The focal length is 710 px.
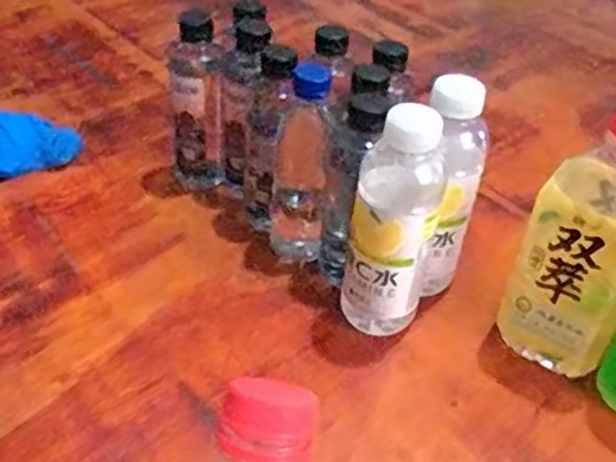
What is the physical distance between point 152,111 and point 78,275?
319 mm

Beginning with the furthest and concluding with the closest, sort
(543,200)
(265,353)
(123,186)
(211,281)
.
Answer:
1. (123,186)
2. (211,281)
3. (265,353)
4. (543,200)

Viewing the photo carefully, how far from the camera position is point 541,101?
36.44 inches

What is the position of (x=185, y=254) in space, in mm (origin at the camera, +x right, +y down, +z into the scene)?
(-115, 22, 666)

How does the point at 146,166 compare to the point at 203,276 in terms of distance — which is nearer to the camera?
the point at 203,276

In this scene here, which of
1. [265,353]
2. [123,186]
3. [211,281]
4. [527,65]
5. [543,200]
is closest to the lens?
[543,200]

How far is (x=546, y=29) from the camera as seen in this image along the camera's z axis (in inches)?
45.62

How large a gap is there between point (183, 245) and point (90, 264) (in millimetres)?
86

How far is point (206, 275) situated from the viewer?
0.64 metres

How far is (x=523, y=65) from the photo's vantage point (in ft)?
3.35

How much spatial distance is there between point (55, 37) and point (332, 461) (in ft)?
2.60

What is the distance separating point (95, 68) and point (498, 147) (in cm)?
54.0

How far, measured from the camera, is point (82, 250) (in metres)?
0.66

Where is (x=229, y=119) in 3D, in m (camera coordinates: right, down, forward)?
(-0.079, -0.112, 0.711)

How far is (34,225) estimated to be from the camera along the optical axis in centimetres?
67.6

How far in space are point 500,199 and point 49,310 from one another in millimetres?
455

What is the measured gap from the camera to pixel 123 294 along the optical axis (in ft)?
2.02

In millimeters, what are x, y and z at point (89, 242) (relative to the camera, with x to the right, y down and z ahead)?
(-204, 11, 667)

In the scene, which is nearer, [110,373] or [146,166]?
[110,373]

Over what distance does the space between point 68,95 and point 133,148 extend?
0.17 metres

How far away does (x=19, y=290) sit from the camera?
610mm

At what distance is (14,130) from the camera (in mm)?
778
